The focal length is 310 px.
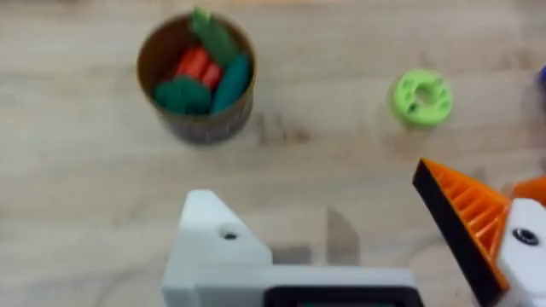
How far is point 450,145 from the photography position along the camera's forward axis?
47.8 centimetres

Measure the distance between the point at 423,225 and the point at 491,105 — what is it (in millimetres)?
242

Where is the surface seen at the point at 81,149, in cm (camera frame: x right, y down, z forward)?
(-25.5, -0.9, 41.8)

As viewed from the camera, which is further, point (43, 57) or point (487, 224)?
point (43, 57)

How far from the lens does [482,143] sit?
485 mm

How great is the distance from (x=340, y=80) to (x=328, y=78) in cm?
2.1

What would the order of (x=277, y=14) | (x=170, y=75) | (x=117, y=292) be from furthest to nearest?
(x=277, y=14) > (x=170, y=75) > (x=117, y=292)

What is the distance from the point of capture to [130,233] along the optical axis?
0.40m

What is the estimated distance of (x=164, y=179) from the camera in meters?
0.42

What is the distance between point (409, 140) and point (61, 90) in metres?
0.51

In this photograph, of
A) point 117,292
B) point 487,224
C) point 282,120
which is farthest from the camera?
point 282,120

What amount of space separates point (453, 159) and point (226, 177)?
342mm

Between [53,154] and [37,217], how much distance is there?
0.268 feet

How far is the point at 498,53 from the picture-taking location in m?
0.54

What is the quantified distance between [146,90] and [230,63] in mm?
106

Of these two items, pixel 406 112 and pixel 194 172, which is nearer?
pixel 194 172

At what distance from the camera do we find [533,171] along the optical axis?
480mm

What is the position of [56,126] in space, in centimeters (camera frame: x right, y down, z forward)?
(-29.2, -4.1, 42.3)

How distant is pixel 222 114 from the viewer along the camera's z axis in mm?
350

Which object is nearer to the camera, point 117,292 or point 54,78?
point 117,292

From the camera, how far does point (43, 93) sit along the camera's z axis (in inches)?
17.09

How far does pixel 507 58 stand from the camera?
534 millimetres

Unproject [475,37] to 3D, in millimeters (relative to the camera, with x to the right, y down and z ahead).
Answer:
(356, -206, 538)
